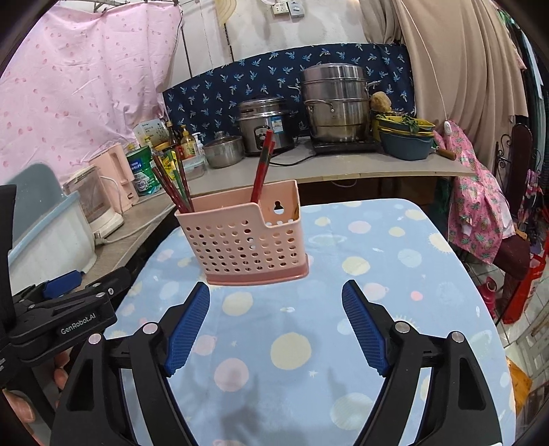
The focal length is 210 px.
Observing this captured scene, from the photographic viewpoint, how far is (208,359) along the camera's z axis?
0.24m

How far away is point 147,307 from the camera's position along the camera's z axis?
0.33m

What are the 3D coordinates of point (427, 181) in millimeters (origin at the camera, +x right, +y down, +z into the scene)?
(593, -192, 664)

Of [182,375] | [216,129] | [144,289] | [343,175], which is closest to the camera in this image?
[182,375]

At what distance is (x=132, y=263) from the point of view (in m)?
0.44

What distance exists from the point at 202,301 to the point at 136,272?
0.48m

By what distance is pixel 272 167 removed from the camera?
29.49 inches

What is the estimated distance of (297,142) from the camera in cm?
105.6

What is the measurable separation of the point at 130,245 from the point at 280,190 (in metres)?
0.38

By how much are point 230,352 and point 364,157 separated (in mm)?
742

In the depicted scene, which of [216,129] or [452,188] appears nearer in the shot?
[452,188]

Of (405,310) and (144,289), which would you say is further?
(144,289)

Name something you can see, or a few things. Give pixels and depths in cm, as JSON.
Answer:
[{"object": "holder", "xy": [245, 240], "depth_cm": 30.2}]

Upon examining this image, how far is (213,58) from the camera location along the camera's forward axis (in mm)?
921

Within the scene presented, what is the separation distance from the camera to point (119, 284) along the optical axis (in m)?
0.13

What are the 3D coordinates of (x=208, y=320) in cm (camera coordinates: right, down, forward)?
(-10.5, 14.0, 29.7)

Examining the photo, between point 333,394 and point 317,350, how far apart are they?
0.211ft

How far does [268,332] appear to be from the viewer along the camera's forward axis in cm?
26.6
